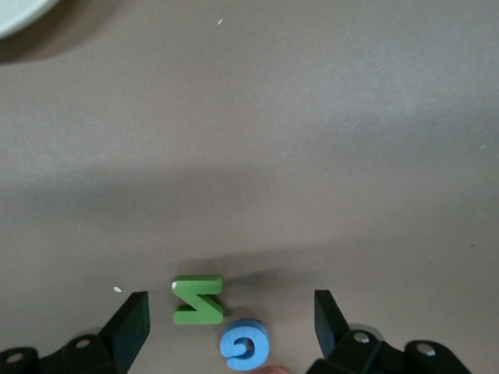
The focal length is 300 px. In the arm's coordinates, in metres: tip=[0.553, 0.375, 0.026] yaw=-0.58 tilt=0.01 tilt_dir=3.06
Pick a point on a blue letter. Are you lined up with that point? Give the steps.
Blue letter: pixel (244, 346)
Where the gripper would land: (234, 275)
Offset right in the picture ≈ 0.006 m
Offset up in the picture ≈ -0.046 m
Picture right, in the arm's axes = (cos(yaw), sin(yaw)) = (cos(-0.58), sin(-0.58)) = (0.836, -0.548)
Picture up, in the arm's axes = (-sin(yaw), cos(yaw)) = (0.548, 0.836)
Move = offset right × picture right + offset up × picture up = 0.006 × (0.836, -0.548) + (-0.046) × (0.548, 0.836) = (-0.020, -0.042) m
Target = tip + move = (0.553, 0.375) + (-0.020, -0.042) = (0.533, 0.333) m
Distance to move = √((-0.020)² + (-0.042)²) = 0.047 m
Lined up (within 0.02 m)? 0.047 ≥ 0.02, so no
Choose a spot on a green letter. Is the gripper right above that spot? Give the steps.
Green letter: pixel (198, 300)
Where the gripper would land: (234, 275)
Offset right in the picture ≈ -0.022 m
Offset up in the picture ≈ -0.013 m
Picture right, in the arm's axes = (cos(yaw), sin(yaw)) = (cos(-0.58), sin(-0.58)) = (0.836, -0.548)
Picture up, in the arm's axes = (-sin(yaw), cos(yaw)) = (0.548, 0.836)
Move = offset right × picture right + offset up × picture up = -0.022 × (0.836, -0.548) + (-0.013) × (0.548, 0.836) = (-0.026, 0.001) m
Target = tip + move = (0.553, 0.375) + (-0.026, 0.001) = (0.527, 0.376) m
Distance to move = √((-0.026)² + 0.001²) = 0.026 m
Lined up (within 0.02 m)? 0.026 ≥ 0.02, so no
